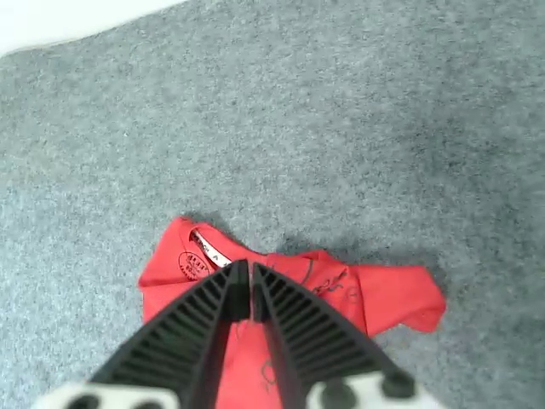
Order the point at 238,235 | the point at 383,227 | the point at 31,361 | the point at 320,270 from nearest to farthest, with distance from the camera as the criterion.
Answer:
the point at 320,270 < the point at 383,227 < the point at 238,235 < the point at 31,361

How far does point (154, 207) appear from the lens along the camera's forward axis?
36.8 centimetres

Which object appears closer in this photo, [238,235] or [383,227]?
[383,227]

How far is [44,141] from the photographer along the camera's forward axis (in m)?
0.424

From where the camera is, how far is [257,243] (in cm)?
33.2

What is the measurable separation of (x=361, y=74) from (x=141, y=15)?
249 mm

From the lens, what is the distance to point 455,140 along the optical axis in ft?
0.988

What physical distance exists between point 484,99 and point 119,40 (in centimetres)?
36.3

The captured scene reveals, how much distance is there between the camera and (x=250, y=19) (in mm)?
374

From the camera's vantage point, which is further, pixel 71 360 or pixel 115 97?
pixel 115 97

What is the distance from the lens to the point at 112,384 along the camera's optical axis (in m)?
0.079

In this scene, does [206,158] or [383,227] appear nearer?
[383,227]

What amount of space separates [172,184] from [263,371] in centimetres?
20.0

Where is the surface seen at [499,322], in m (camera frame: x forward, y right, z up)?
(0.271, 0.161, -0.082)

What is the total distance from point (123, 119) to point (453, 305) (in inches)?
13.65

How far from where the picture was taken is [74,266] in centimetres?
38.4

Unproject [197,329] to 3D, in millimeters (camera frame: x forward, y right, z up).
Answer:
(98, -19, -32)

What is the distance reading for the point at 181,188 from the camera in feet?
1.192

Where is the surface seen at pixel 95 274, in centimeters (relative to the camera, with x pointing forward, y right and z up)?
(37.5, -17.0, -6.7)

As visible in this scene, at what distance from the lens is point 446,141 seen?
0.303 m

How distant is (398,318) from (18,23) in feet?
1.595

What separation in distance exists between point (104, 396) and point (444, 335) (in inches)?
10.49

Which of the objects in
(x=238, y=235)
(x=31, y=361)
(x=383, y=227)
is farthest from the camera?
(x=31, y=361)
